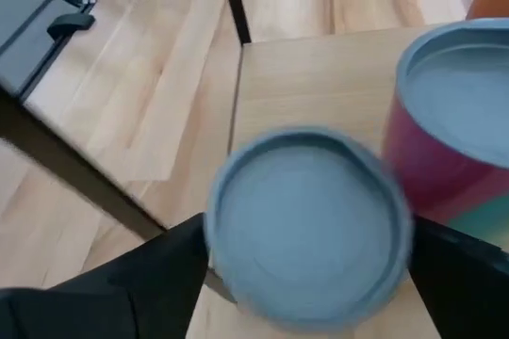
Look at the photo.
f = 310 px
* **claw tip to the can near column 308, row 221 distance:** 19 millimetres
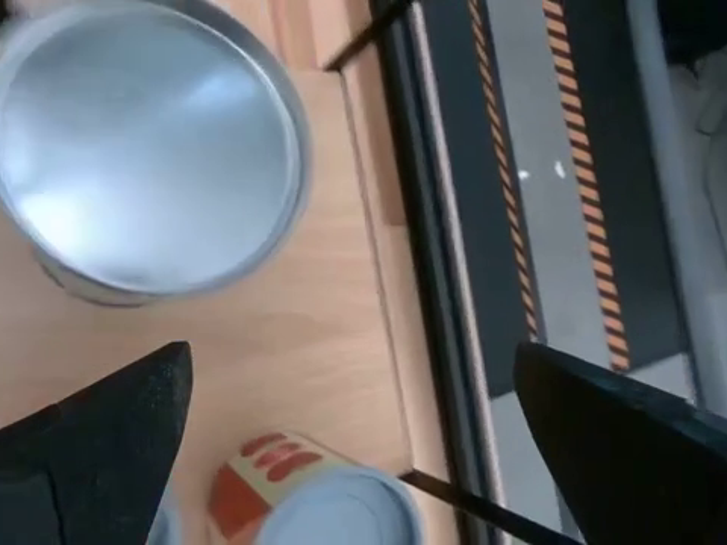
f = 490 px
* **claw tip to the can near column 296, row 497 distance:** 75 millimetres
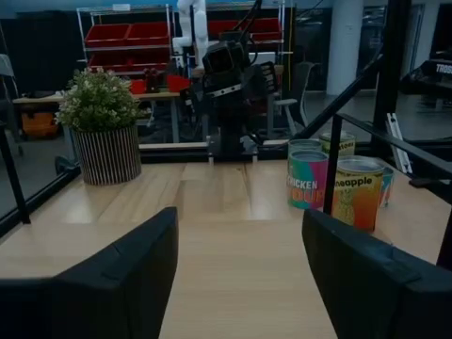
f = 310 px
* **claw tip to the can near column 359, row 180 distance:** 340 millimetres
